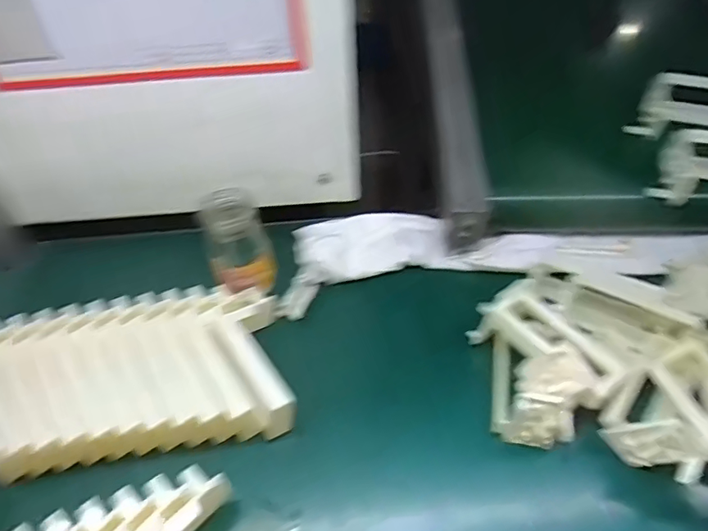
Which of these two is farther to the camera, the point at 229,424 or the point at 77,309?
the point at 77,309

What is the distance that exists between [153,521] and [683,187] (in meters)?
0.589

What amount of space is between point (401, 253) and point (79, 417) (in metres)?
0.360

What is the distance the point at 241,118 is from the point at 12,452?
39.6 centimetres

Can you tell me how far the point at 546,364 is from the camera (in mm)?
461

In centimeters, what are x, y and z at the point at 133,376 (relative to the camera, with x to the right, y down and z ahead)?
(-20.6, 10.3, 48.3)

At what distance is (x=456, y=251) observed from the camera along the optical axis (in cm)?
60.9

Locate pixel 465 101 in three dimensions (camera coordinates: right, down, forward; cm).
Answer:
(14.5, -21.4, 67.4)

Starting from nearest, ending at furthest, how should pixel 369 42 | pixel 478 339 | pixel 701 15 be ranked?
pixel 478 339, pixel 701 15, pixel 369 42

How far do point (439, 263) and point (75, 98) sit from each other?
434 mm

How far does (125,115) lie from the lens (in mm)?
582

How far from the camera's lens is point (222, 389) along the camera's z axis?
18.16 inches

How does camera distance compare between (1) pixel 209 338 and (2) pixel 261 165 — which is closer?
(1) pixel 209 338

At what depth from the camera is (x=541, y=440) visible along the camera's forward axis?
0.455 metres

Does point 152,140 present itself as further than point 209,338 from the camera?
Yes

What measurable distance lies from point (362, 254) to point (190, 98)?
26.3 cm

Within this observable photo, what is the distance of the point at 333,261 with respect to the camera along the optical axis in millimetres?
595

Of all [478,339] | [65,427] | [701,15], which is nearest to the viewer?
[65,427]

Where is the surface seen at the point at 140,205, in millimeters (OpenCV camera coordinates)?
(-266, -75, 645)

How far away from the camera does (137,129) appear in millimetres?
594

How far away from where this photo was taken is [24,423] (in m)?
0.453

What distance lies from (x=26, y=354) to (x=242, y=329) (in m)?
0.204

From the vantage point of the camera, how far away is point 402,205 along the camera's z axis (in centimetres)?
173.5
